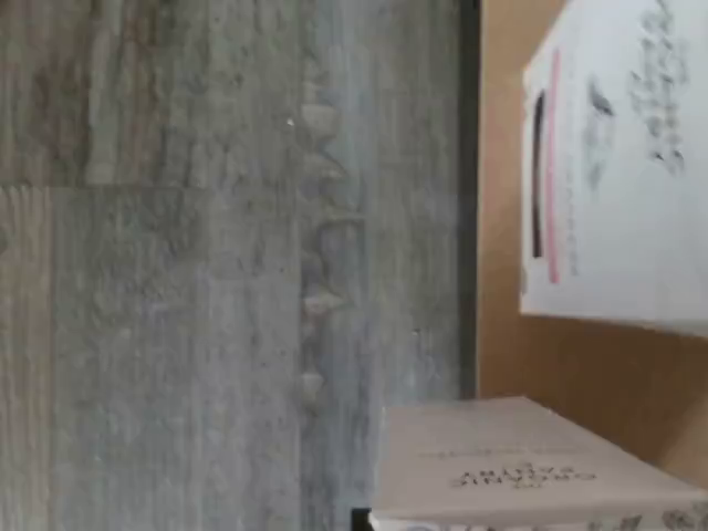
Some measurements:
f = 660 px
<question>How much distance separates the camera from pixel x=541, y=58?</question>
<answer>293 mm.</answer>
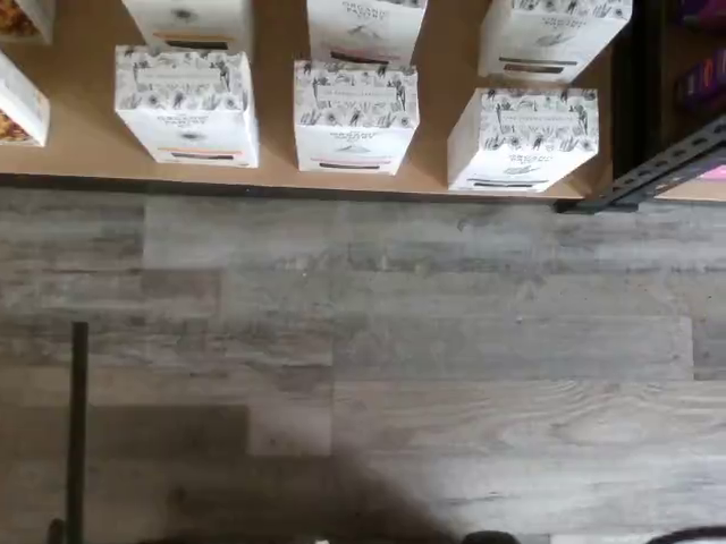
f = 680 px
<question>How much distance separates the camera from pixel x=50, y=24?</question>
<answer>819 mm.</answer>
